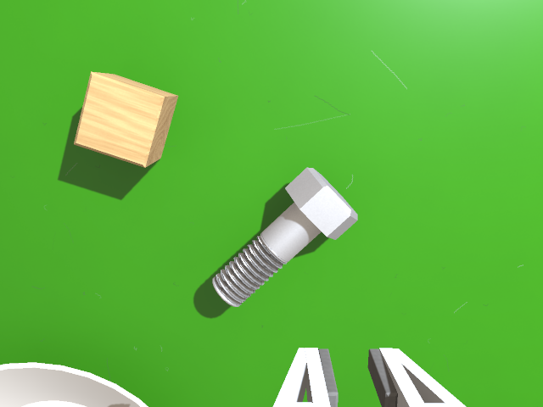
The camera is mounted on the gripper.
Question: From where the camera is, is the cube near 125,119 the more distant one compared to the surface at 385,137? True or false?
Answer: False.

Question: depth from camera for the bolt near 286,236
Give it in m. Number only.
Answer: 0.221

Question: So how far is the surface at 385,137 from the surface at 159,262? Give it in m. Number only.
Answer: 0.134

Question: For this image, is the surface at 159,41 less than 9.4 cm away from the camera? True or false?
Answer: False.

